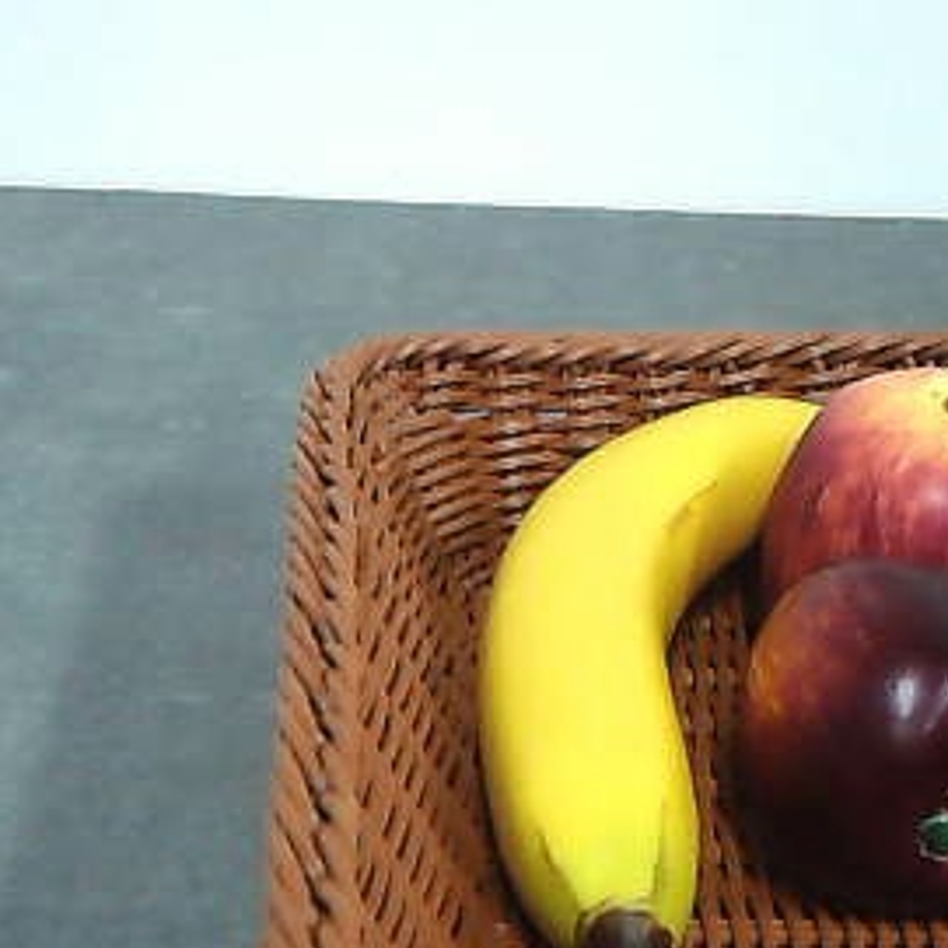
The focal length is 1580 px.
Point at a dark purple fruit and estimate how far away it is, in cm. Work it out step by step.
Pixel: (921, 729)
Opposite edges: (904, 907), (946, 570)
Size in pixels = sqrt((946 - 904)^2 + (907 - 570)^2) = 340 px
Physical size: about 6.1 cm
Distance from the camera = focal length * physical size / size in pixels = 1580 * 6.1 / 340 = 28.3 cm
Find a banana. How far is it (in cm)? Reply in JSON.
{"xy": [589, 781], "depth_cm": 27.1}
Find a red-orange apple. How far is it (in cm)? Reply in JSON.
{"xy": [921, 467], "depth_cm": 31.9}
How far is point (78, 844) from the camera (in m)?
0.321
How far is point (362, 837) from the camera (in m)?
0.226
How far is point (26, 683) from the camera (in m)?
0.370
